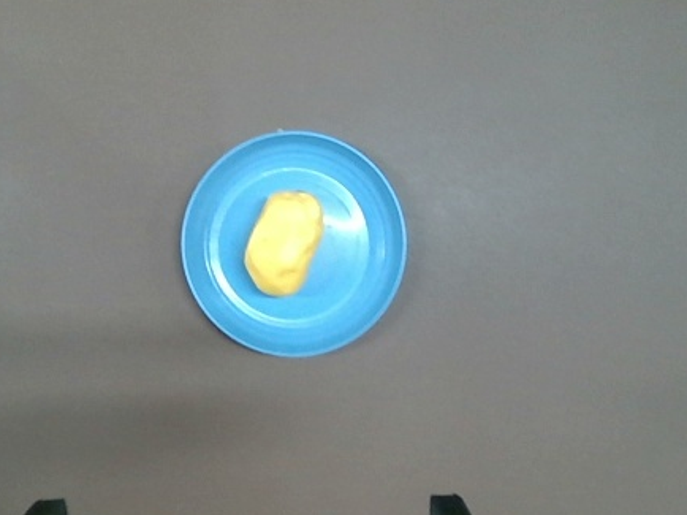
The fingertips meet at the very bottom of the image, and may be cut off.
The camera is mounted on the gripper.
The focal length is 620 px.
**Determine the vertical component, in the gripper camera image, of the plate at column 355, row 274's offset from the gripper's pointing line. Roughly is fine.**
2 centimeters up.

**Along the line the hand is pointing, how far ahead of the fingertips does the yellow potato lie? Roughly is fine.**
35 centimeters.

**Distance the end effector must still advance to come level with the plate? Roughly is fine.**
40 centimeters.

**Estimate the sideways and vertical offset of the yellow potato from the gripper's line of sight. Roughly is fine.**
1 centimeter to the right; 6 centimeters up.

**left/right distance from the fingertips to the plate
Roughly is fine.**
7 centimeters to the right.

